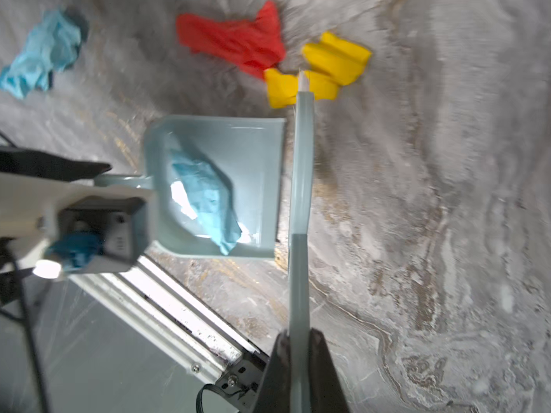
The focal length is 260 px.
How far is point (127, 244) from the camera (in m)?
0.133
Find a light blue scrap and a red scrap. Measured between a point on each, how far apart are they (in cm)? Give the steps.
Light blue scrap: pixel (53, 39), depth ≈ 22.7 cm
Red scrap: pixel (243, 41), depth ≈ 22.1 cm
Offset across the image ≈ 16.6 cm
Depth offset = 22.7 - 22.1 = 0.6 cm
Total distance = sqrt(offset across the image^2 + depth offset^2) = sqrt(16.6^2 + 0.6^2) = 16.6 cm
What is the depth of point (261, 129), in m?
0.239
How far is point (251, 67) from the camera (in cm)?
22.7
